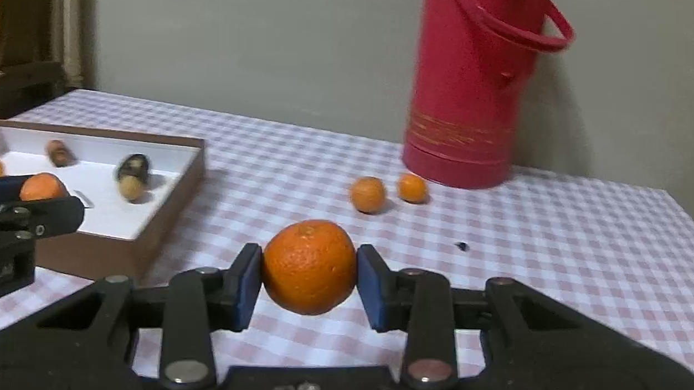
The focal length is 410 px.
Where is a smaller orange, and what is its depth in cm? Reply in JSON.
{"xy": [367, 193], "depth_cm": 40.8}
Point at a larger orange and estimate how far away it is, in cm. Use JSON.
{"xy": [308, 270], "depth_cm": 12.6}
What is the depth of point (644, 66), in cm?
47.8
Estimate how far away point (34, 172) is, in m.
0.424
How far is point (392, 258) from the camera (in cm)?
34.8
